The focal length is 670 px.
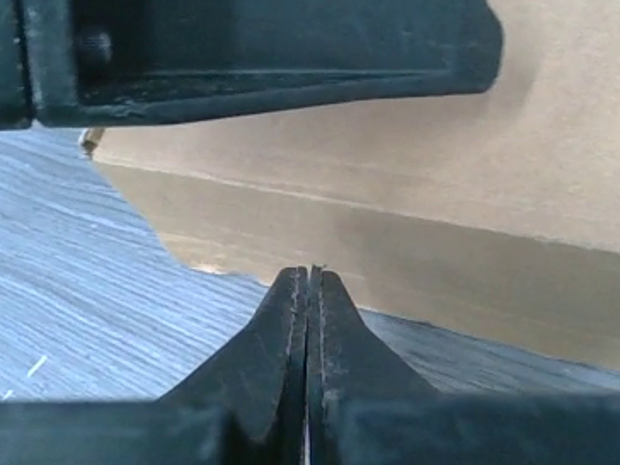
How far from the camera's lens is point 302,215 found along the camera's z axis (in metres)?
0.16

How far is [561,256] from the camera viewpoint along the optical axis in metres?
0.13

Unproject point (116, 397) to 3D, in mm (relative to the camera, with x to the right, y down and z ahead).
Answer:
(-68, 58, 237)

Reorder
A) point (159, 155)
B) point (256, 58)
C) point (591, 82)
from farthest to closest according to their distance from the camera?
point (159, 155), point (591, 82), point (256, 58)

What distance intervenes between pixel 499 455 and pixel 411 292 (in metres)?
0.14

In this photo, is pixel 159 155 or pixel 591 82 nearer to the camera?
pixel 591 82

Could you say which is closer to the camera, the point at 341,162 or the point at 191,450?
the point at 191,450

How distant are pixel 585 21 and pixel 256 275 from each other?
0.417 feet

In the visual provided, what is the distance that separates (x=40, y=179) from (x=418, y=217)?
21.2 centimetres

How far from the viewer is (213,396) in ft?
0.26

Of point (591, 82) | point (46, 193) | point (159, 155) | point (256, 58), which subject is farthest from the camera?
point (46, 193)

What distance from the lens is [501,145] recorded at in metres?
0.13

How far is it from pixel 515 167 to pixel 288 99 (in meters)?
0.05

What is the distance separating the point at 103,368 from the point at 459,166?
0.535ft

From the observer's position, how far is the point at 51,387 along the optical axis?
0.25m

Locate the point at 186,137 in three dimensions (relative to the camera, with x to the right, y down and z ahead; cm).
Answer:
(-3.2, -2.5, 17.5)

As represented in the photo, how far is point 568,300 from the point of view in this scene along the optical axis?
0.473 feet

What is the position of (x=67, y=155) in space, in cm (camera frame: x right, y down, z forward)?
(-10.6, -3.4, 29.1)

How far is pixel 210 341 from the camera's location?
0.23m

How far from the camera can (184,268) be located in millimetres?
243

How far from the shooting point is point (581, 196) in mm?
123

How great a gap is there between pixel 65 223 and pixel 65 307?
1.44 inches
